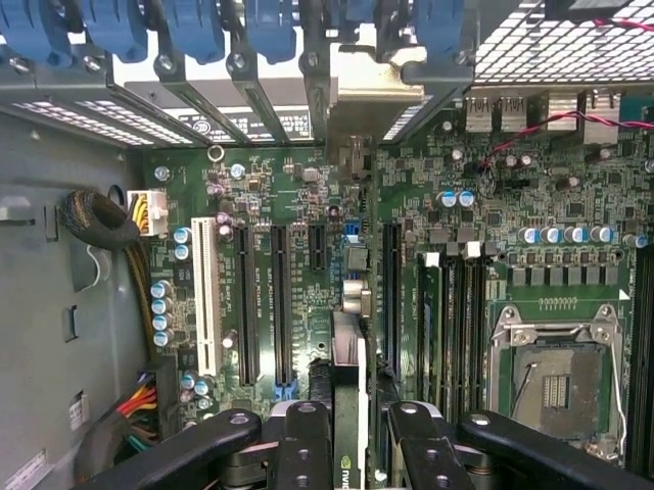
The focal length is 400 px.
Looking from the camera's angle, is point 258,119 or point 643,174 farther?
point 643,174

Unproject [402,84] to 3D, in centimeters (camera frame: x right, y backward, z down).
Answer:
(2.2, -11.6, -4.8)

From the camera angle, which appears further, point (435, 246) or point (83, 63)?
point (435, 246)

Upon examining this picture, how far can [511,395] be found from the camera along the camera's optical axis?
0.23m

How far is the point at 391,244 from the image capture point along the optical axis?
0.719 ft

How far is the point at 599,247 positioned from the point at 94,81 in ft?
0.82

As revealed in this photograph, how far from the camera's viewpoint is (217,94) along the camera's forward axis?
12.9 centimetres

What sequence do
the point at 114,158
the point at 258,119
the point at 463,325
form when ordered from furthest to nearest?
the point at 463,325 > the point at 114,158 > the point at 258,119

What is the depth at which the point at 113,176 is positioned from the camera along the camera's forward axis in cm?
20.4

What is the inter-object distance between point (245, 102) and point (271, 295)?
0.385 feet

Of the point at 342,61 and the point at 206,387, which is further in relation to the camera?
the point at 206,387

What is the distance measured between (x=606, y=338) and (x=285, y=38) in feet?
0.76

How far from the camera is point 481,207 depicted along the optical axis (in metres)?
0.22

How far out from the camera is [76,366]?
17.2cm

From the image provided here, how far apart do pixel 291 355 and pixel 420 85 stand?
6.45 inches

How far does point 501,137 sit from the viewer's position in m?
0.22

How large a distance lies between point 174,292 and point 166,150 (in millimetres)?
79

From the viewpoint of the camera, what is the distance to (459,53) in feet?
0.35

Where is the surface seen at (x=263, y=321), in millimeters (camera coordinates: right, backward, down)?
(-36, -228, 40)

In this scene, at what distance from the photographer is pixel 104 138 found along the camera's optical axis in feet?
0.59

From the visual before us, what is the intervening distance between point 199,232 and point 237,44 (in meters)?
0.12

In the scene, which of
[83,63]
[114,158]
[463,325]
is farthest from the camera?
[463,325]

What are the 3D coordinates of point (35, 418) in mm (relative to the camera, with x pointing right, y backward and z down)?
(-108, -148, 63)
